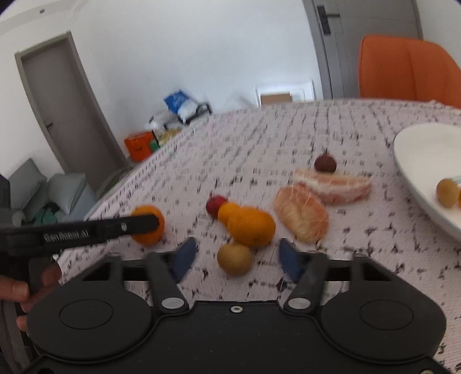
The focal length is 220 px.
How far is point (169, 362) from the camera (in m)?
0.034
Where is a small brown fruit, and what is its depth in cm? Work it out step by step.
Pixel: (235, 258)
Edges: (217, 259), (253, 259)
Size in pixels = 253 - 217 = 36 px
Actual size ≈ 2.8 cm
Depth = focal length × actual size / size in pixels = 220 × 2.8 / 36 = 17.1 cm
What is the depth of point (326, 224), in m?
0.167
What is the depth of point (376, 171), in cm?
20.8
